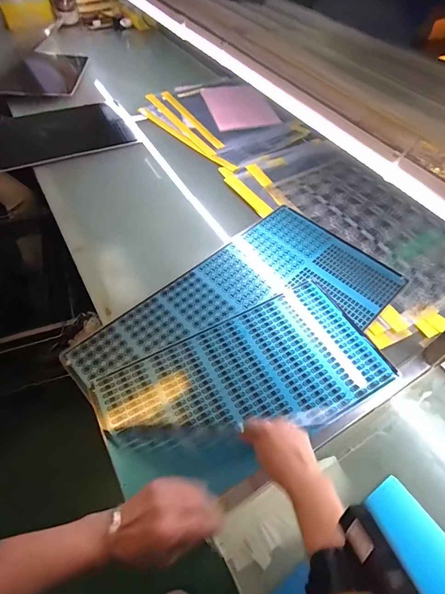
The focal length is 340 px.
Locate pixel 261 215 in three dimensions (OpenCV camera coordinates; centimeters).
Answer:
(9.9, -20.5, 85.1)

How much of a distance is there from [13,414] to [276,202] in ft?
3.631

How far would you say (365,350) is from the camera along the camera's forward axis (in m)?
0.635

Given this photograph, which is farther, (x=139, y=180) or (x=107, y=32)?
(x=107, y=32)

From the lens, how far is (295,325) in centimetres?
66.8

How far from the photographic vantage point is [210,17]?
3.471ft

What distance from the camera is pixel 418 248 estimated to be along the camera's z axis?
0.812m

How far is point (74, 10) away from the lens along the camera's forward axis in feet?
6.095

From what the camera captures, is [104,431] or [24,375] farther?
[24,375]

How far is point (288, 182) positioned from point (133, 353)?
0.649 meters

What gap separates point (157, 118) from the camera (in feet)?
3.924

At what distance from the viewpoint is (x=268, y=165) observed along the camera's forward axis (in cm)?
99.5

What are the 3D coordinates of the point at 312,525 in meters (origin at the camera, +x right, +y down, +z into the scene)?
(0.092, 0.234, 0.346)

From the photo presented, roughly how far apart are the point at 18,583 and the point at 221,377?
0.364 meters

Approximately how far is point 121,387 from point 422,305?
620mm

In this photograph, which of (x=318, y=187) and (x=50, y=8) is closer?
(x=318, y=187)

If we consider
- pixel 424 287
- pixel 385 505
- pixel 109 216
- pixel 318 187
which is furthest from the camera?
pixel 109 216

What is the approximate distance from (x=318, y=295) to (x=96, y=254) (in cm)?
52.0

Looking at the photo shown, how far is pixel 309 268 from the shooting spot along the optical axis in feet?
2.474

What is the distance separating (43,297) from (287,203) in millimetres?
987

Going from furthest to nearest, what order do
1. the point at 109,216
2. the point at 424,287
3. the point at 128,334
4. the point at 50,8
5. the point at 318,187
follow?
1. the point at 50,8
2. the point at 109,216
3. the point at 318,187
4. the point at 424,287
5. the point at 128,334

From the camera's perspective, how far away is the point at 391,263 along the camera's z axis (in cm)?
76.8

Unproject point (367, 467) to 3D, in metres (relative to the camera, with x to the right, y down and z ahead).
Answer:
(0.225, 0.263, 0.523)
